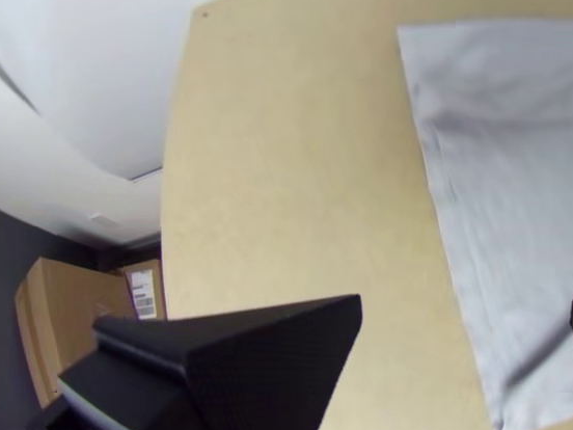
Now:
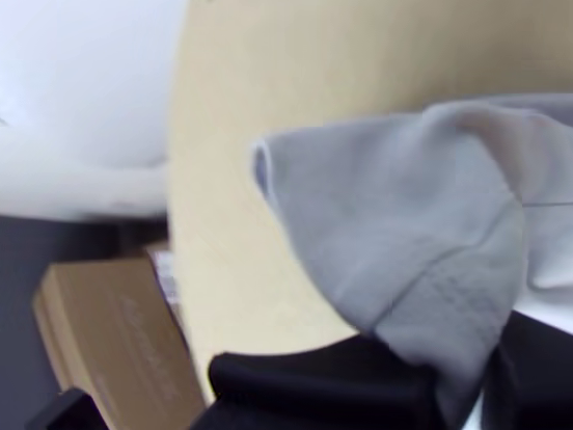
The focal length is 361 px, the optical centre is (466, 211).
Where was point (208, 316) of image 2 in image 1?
[176, 191]
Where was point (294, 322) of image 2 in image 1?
[228, 185]
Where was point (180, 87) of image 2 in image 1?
[184, 69]
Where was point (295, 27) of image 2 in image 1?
[255, 36]
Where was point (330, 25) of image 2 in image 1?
[274, 34]
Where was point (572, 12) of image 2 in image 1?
[413, 15]
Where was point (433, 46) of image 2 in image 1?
[327, 40]
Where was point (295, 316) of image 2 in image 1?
[229, 181]
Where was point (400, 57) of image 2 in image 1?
[308, 47]
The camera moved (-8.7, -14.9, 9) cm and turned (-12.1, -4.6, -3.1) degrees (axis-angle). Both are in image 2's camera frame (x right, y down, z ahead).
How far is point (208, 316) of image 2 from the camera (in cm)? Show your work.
In image 1: (176, 191)
Lens distortion: too large to triangulate
Estimated depth ≈ 16.8 cm
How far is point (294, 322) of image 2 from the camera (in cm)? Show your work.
In image 1: (228, 185)
Lens distortion: too large to triangulate
Estimated depth ≈ 17.3 cm
